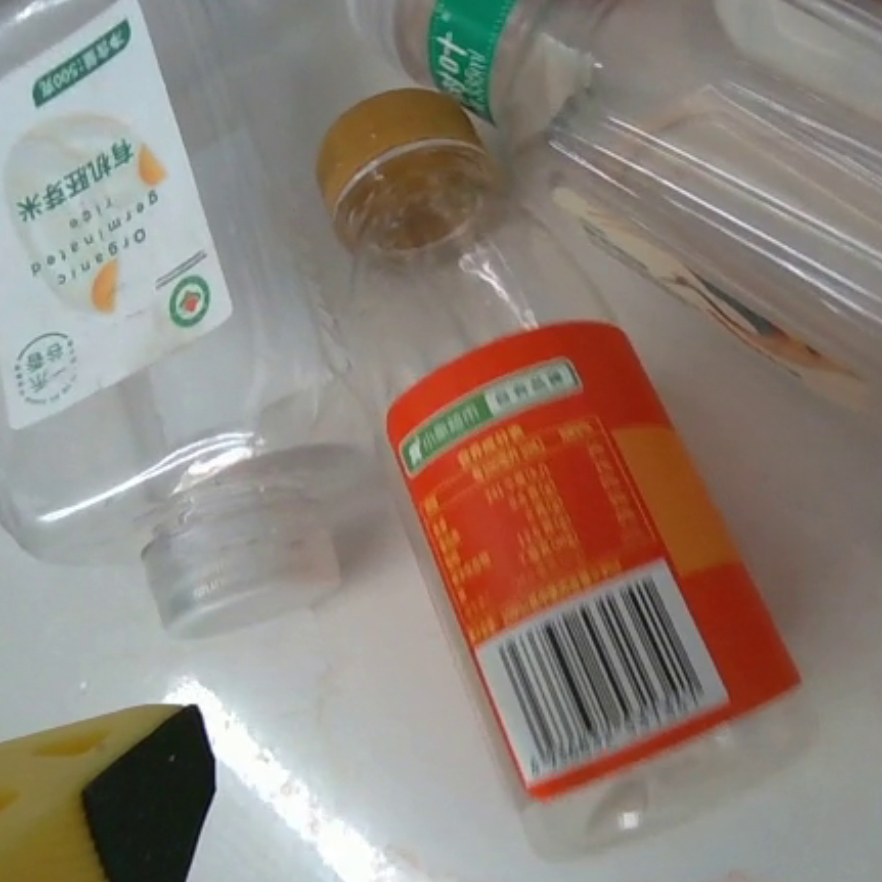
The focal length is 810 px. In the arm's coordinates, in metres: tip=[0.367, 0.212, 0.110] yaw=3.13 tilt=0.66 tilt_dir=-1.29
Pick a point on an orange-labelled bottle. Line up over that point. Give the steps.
Orange-labelled bottle: pixel (586, 561)
Where the gripper would land: (594, 706)
Error right in the image ≈ -0.001 m
Error up in the image ≈ 0.023 m
Image right, in the arm's axes = (cos(yaw), sin(yaw)) = (cos(3.13), sin(3.13)) = (-1.000, 0.012)
Image up, in the arm's axes = (-sin(yaw), cos(yaw)) = (-0.012, -1.000)
Move = error right · image right + error up · image up = -0.001 · (-1.000, 0.012) + 0.023 · (-0.012, -1.000) = (0.001, -0.023) m
Goal = tip + move = (0.367, 0.212) + (0.001, -0.023) = (0.368, 0.189) m
Distance to move = √(0.001² + (-0.023)²) = 0.023 m
Lined up to begin with (within 0.02 m)? 0.023 ≥ 0.02, so no
